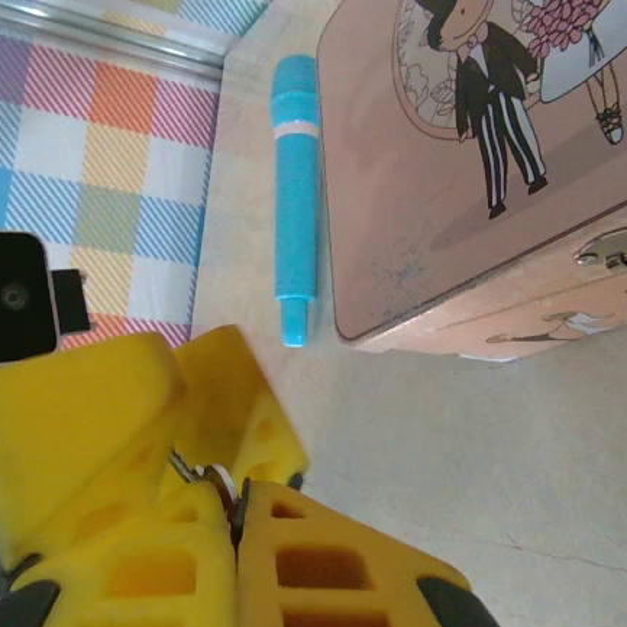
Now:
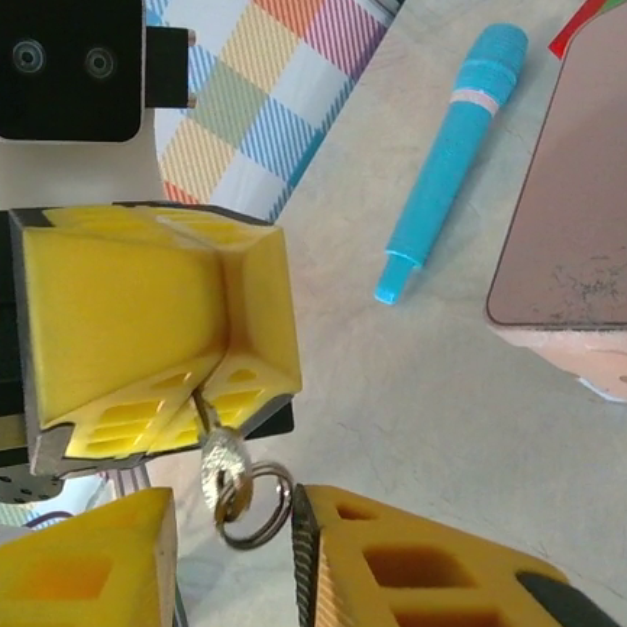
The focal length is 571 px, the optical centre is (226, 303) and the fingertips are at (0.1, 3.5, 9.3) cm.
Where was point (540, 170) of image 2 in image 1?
[333, 177]
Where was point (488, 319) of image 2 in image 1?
[342, 339]
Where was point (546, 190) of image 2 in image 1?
[342, 194]
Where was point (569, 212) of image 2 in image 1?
[364, 207]
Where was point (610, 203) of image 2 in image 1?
[389, 186]
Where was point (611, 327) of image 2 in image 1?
[428, 306]
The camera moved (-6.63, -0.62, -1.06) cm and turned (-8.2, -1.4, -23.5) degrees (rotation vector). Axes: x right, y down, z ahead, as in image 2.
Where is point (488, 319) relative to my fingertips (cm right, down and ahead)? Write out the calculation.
Match in image 1: (342, 339)
Lens distortion: small
With the camera's turn undone = (342, 339) rotated by (8.2, 1.4, 23.5) degrees = (348, 306)
Shift in x = 348 - 488 = -140 px
Pixels from centre = 348 - 226 = 122 px
Depth = (focal length * move right - pixels from centre * move ahead) / shift = (571 * (-6.63) - 122 * (-1.06)) / (-140) = (-3785.73 - (-129.32)) / (-140) = -3656.41 / (-140) = 26.1 cm
Right of the camera = (x - centre x) * depth / focal length = (488 - 226) * 26.1 / 571 = 12.0 cm
Down from the camera = (y - centre y) * depth / focal length = (319 - 303) * 26.1 / 571 = 0.7 cm
From the fingertips = (right, down, depth) - fingertips = (12.0, 0.7, 26.1) - (0.1, 3.5, 9.3) = (11.9, -2.8, 16.8) cm
Would closing now pinch that exact spot? no
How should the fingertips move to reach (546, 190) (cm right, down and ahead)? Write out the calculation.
Match in image 1: (342, 194)
Lens distortion: small
With the camera's turn undone = (342, 194) rotated by (8.2, 1.4, 23.5) degrees = (412, 169)
Shift in x = 412 - 546 = -134 px
Pixels from centre = 412 - 226 = 186 px
Depth = (focal length * move right - pixels from centre * move ahead) / shift = (571 * (-6.63) - 186 * (-1.06)) / (-134) = (-3785.73 - (-197.16)) / (-134) = -3588.57 / (-134) = 26.8 cm
Right of the camera: about 15.2 cm
Down from the camera: about -5.4 cm
From the fingertips = (right, down, depth) - fingertips = (15.2, -5.4, 26.8) - (0.1, 3.5, 9.3) = (15.1, -8.9, 17.5) cm
Would closing now pinch that exact spot? no
